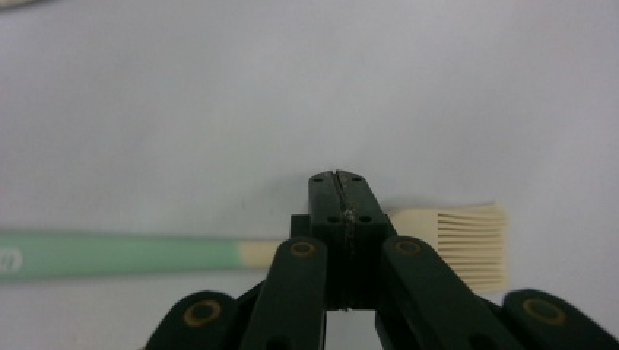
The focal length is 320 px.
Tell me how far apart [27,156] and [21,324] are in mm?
49

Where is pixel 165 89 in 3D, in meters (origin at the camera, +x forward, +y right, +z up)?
(0.098, -0.045, 0.027)

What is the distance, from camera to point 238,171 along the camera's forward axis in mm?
100

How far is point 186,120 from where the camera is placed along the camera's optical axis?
98 millimetres

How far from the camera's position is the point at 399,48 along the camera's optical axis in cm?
10.5

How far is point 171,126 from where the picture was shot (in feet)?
0.32

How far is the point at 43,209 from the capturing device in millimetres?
94

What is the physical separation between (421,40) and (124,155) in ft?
0.34

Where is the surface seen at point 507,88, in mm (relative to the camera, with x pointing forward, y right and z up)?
(113, 71, 31)

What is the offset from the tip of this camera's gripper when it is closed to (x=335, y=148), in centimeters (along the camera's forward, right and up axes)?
(-1.0, -0.1, 1.6)

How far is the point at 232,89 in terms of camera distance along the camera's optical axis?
3.94 inches

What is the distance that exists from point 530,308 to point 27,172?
0.13 meters

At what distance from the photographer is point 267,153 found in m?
0.10

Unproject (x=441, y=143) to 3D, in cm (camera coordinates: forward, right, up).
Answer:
(10.8, 4.5, 1.1)

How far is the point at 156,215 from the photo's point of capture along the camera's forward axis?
0.10 meters

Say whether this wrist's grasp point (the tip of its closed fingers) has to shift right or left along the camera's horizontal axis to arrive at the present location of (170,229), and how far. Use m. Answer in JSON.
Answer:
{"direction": "left", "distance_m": 0.053}

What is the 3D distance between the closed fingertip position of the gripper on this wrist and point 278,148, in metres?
0.03

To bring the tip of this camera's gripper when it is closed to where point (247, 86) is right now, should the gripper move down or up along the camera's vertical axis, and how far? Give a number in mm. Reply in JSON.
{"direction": "up", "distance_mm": 36}

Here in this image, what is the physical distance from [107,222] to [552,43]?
16.4 centimetres

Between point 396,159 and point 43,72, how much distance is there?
11.3 cm

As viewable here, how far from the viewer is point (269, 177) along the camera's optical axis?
101 millimetres
